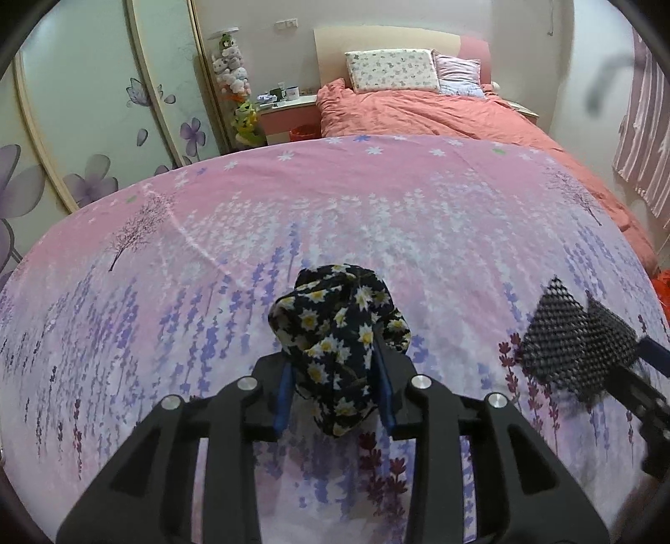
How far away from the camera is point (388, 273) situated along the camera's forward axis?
0.166m

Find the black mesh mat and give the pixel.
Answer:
(574, 343)

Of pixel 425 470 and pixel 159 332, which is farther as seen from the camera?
pixel 159 332

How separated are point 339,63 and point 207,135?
3.804 feet

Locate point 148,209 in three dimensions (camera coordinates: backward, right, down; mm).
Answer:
(-267, -245, -83)

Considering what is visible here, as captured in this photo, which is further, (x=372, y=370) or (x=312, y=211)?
(x=312, y=211)

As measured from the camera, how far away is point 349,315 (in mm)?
91

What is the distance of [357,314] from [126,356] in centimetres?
17.6

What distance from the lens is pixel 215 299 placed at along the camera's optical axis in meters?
0.165

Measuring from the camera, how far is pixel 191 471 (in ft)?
0.166

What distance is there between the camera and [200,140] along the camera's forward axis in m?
1.512

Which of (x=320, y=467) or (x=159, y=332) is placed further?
(x=159, y=332)

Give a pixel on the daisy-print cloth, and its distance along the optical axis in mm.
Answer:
(338, 331), 88 mm

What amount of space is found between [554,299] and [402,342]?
0.425 feet

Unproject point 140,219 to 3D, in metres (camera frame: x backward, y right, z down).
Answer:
(-0.254, -0.247, -0.066)

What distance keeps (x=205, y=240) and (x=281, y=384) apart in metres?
0.173

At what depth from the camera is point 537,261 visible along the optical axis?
0.160 metres

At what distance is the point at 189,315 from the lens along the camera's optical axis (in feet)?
0.518

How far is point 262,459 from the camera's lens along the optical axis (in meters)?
0.099
